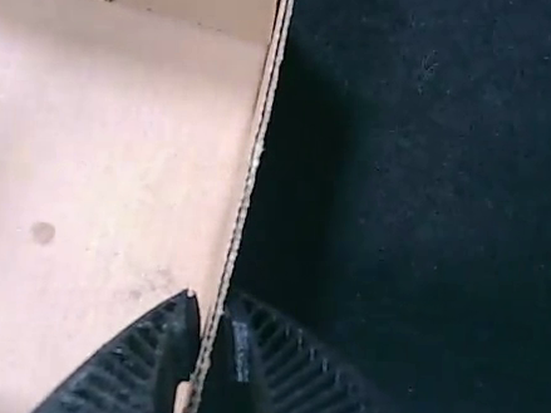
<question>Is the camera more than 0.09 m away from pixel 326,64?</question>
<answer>yes</answer>
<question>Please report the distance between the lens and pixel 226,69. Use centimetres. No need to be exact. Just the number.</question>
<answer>17</answer>
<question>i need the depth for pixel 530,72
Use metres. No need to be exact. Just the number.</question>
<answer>0.18</answer>
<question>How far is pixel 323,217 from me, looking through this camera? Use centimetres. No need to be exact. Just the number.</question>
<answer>17</answer>
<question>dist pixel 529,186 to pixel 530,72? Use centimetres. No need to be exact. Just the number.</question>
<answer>3</answer>
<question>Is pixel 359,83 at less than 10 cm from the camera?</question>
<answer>no</answer>
